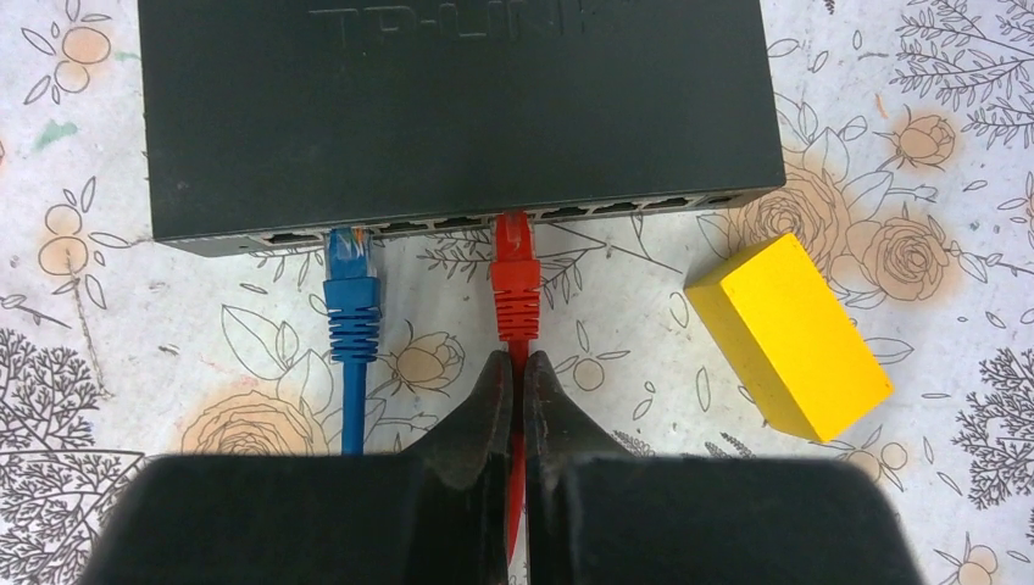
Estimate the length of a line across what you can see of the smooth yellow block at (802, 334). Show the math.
Physical size ≈ 3.3 cm
Edge pixels: (738, 376), (844, 307)
Size in the image = √((844 − 738)² + (376 − 307)²) = 126 px
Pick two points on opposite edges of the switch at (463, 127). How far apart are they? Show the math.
Physical size ≈ 15.6 cm
Edge pixels: (145, 127), (777, 127)
Size in the image = 777 − 145 = 632 px
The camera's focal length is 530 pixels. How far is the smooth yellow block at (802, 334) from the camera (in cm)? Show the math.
Distance from the camera = focal length × physical size / size in the image = 530 × 3.3 / 126 = 13.9 cm
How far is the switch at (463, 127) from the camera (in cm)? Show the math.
Distance from the camera = focal length × physical size / size in the image = 530 × 15.6 / 632 = 13.1 cm
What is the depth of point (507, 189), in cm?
13.0
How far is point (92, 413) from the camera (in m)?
0.142
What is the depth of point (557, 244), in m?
0.156
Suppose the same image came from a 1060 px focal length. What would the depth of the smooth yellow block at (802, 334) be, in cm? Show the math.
Distance from the camera = focal length × physical size / size in the image = 1060 × 3.3 / 126 = 27.8 cm
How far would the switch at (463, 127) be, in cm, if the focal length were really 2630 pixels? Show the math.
Distance from the camera = focal length × physical size / size in the image = 2630 × 15.6 / 632 = 64.9 cm
